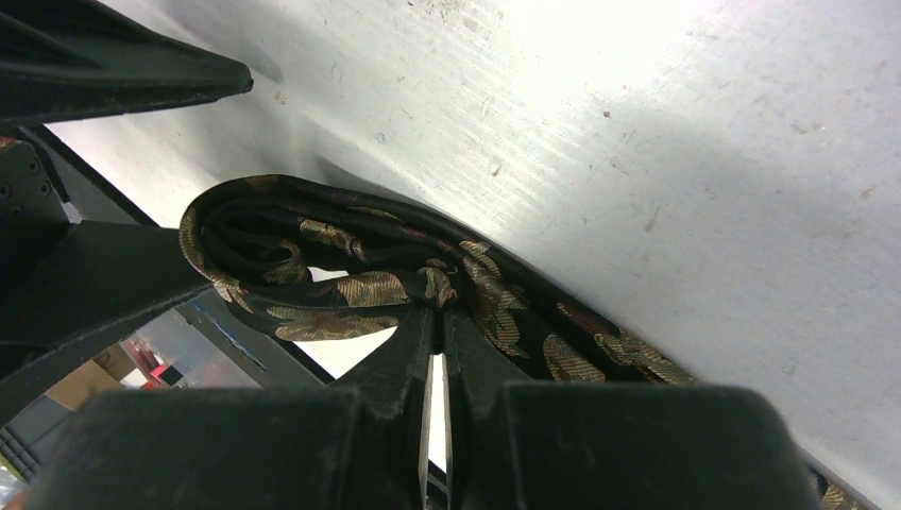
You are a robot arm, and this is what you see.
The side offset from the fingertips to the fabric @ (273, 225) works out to 5.2 centimeters left.
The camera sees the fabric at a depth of 14.7 centimeters.
